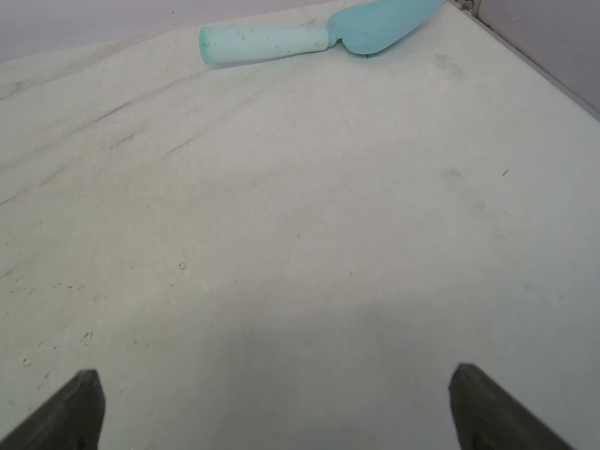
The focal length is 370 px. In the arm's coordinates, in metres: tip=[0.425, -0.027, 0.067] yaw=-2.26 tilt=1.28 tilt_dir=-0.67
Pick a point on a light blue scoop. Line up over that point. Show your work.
Light blue scoop: pixel (320, 35)
Spot straight below the gripper: (285, 443)
Offset right in the picture ≈ 0.035 m
Offset up in the picture ≈ 0.258 m
Picture right, in the arm's axes = (cos(yaw), sin(yaw)) = (cos(-2.26), sin(-2.26)) = (-0.636, -0.772)
Picture up, in the arm's axes = (-sin(yaw), cos(yaw)) = (0.772, -0.636)
Move = offset right * picture right + offset up * picture up = 0.035 * (-0.636, -0.772) + 0.258 * (0.772, -0.636) = (0.177, -0.191) m
Target = tip + move = (0.425, -0.027) + (0.177, -0.191) = (0.602, -0.218) m
Distance to move = sqrt(0.177^2 + (-0.191)^2) = 0.260 m
Lined up already (within 0.02 m)? 0.260 >= 0.02, so no
